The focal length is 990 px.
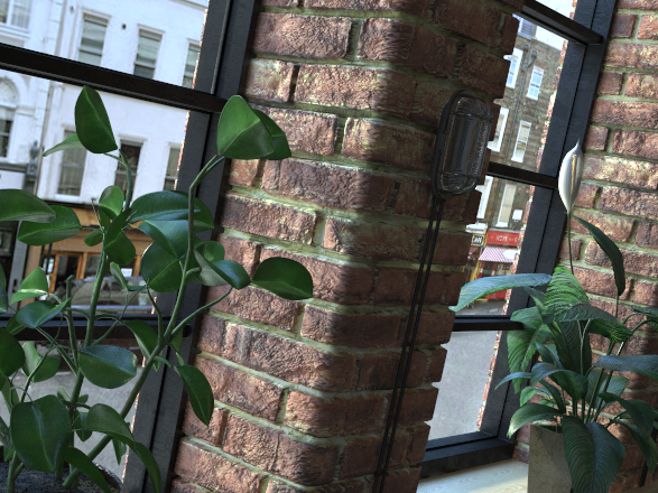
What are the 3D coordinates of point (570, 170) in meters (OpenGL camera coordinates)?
(0.46, 0.14, -1.99)

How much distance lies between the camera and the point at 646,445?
1.98 m

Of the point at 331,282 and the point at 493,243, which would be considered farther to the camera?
the point at 493,243

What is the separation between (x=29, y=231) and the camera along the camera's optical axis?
45.2 inches

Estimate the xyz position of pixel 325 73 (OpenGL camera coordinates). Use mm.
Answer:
(-7, 238, -1380)

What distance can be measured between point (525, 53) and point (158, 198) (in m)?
1.36

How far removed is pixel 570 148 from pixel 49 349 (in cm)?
167

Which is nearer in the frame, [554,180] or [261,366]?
[261,366]

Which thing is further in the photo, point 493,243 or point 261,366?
point 493,243

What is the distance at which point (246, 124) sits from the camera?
95 centimetres

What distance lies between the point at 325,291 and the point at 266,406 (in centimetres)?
19

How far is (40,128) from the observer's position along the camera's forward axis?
123 centimetres

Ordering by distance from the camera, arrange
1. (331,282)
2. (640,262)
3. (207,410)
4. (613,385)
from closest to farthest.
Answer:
(207,410) < (331,282) < (613,385) < (640,262)

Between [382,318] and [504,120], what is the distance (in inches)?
36.2

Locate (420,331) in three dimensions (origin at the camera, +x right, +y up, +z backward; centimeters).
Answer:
(14, -13, -152)

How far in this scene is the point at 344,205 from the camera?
4.43ft

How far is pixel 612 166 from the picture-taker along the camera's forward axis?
2.41 metres

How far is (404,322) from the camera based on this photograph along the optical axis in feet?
4.85

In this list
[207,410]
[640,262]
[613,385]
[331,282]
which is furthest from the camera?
[640,262]

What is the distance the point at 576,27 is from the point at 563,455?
3.09 ft

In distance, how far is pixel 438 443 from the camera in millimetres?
2282

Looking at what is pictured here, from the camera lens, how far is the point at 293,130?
4.62 ft

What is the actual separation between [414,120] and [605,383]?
0.96 m
